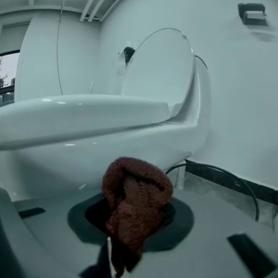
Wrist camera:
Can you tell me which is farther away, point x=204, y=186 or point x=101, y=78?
Point x=101, y=78.
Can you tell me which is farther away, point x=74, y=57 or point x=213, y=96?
Point x=74, y=57.
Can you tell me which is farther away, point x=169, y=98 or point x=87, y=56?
Point x=87, y=56.
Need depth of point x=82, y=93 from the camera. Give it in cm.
144.9 centimeters.
